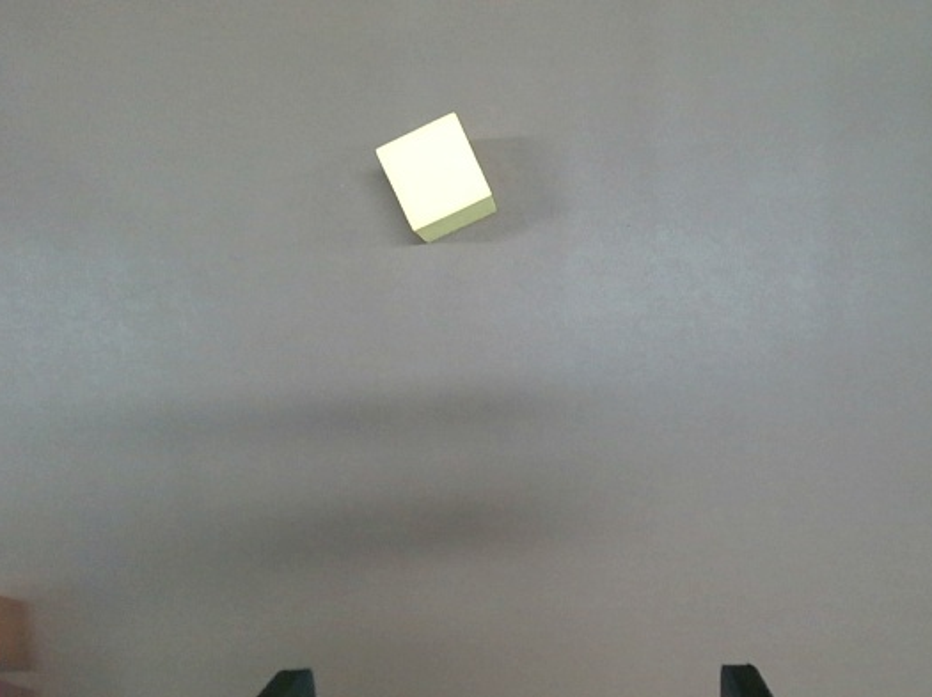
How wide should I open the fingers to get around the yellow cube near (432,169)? 60 mm
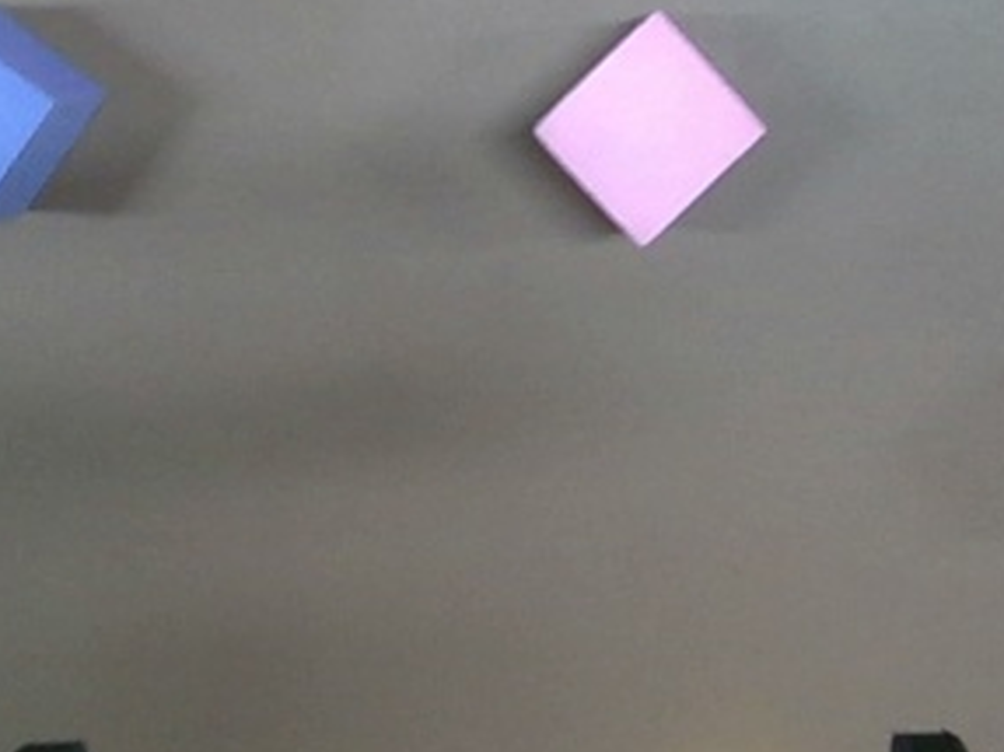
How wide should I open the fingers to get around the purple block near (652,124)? 63 mm
